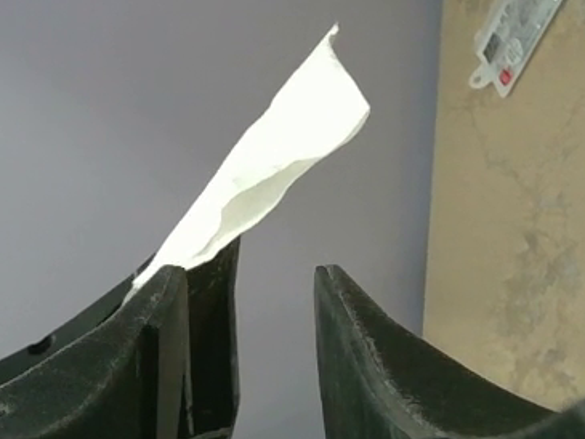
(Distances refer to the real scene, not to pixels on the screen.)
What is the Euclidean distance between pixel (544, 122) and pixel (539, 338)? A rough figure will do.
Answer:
18 centimeters
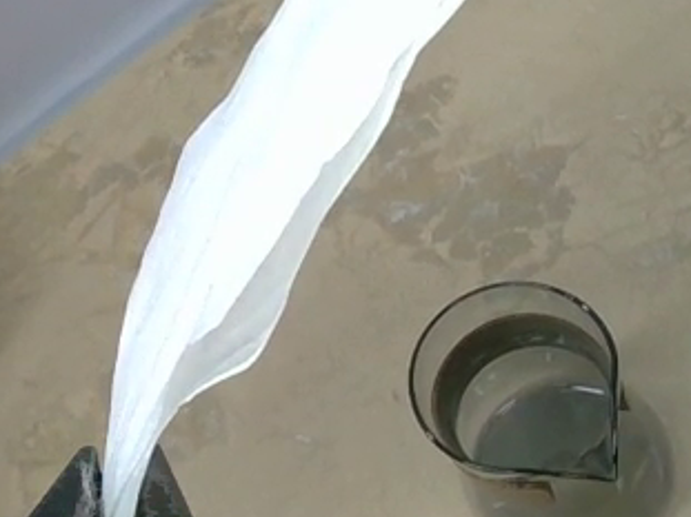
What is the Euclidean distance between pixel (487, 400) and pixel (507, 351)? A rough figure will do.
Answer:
3 centimeters
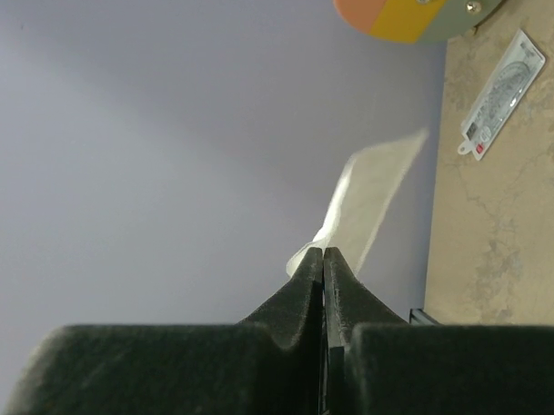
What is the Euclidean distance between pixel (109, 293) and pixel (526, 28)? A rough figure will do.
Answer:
76 centimeters
